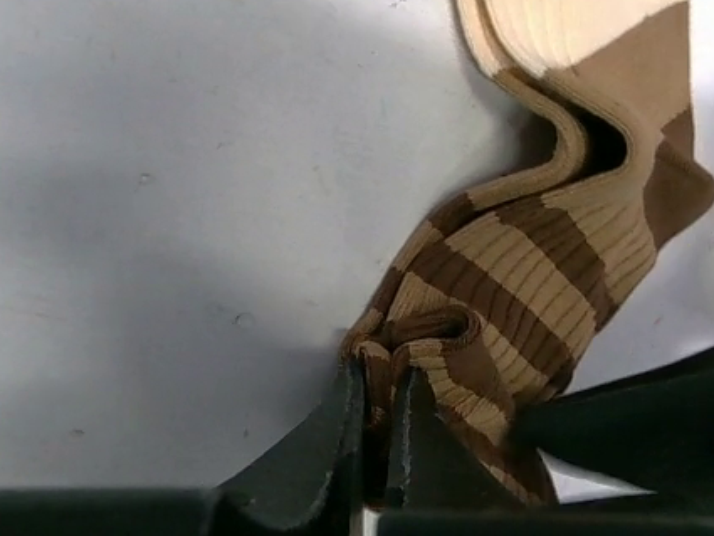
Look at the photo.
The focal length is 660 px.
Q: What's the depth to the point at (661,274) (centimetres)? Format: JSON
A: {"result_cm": 22.1}
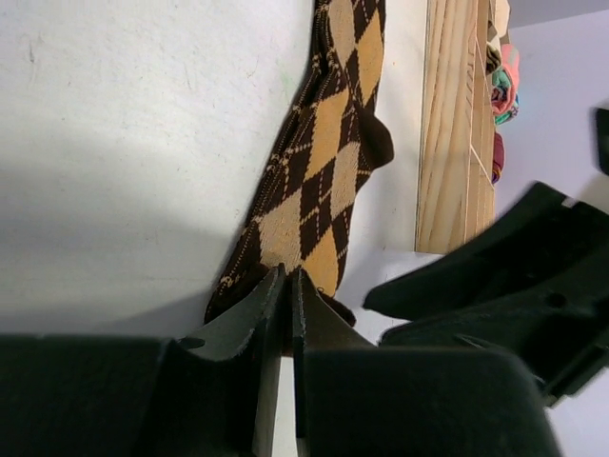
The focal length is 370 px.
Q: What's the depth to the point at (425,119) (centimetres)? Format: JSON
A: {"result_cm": 39.1}
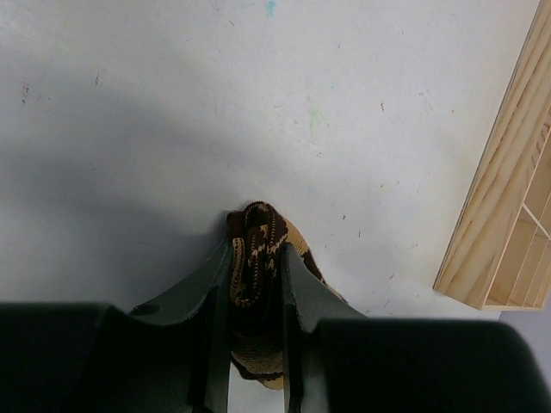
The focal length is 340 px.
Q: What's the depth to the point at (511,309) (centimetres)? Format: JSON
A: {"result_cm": 43.2}
